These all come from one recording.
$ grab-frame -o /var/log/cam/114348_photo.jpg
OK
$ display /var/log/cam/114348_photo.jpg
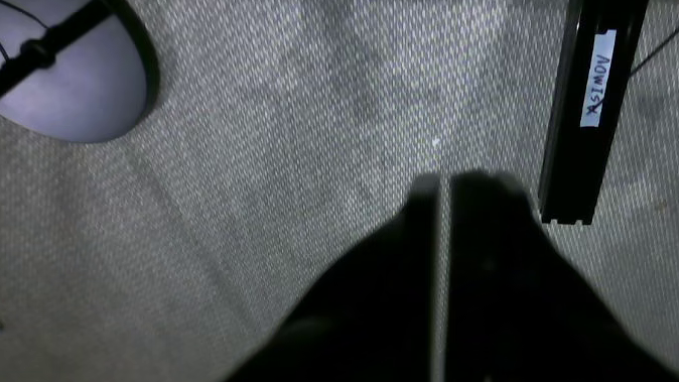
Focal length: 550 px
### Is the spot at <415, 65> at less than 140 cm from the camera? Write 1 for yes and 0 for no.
1

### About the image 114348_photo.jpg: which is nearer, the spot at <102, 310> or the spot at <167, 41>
the spot at <167, 41>

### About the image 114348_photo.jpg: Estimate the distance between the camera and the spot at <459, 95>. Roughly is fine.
60 cm

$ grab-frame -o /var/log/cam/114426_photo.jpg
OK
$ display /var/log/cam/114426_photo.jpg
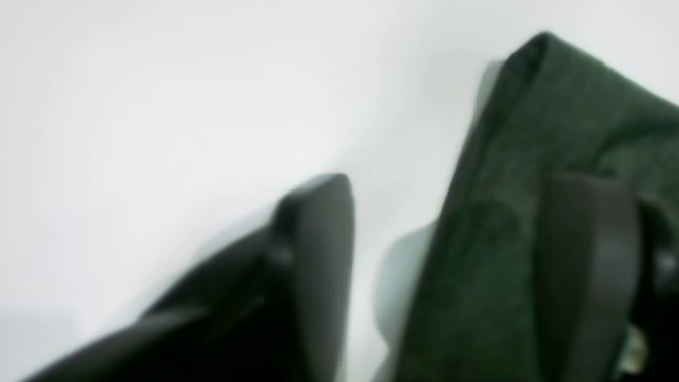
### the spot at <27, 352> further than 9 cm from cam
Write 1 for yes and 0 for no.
1

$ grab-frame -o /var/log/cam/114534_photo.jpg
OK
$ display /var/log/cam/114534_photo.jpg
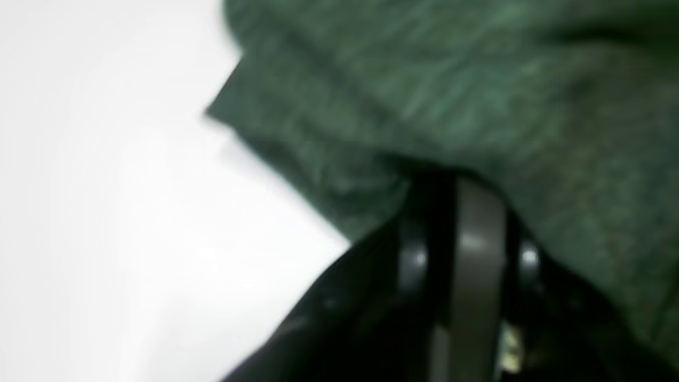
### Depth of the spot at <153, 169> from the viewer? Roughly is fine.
12 cm

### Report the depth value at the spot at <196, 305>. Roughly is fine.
12 cm

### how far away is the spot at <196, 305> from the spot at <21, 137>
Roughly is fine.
5 cm

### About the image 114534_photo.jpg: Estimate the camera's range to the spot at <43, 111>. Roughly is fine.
13 cm

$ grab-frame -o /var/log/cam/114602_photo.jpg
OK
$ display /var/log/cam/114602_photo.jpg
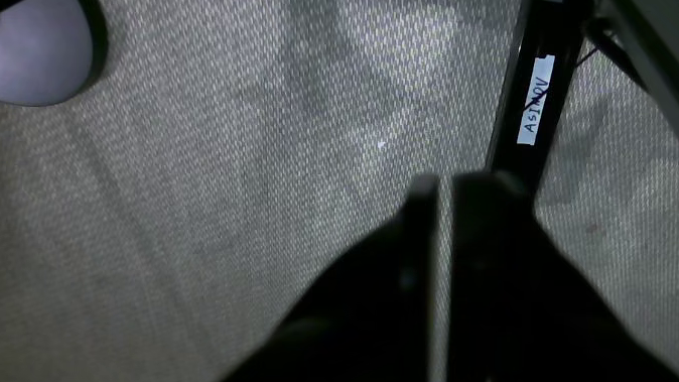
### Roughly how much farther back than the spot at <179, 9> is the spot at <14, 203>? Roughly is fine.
21 cm

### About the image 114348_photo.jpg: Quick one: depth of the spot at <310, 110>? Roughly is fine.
66 cm

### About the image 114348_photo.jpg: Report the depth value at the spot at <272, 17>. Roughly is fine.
61 cm

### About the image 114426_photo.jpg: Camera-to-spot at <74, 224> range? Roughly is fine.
13 cm

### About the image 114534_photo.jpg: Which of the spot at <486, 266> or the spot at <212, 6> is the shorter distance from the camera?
the spot at <486, 266>

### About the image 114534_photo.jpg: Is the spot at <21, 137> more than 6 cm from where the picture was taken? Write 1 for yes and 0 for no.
1

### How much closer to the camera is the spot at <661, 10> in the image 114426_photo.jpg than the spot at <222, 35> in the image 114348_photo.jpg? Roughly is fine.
48 cm

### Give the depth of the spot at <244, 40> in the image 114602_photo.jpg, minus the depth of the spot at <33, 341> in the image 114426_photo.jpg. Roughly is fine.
52 cm

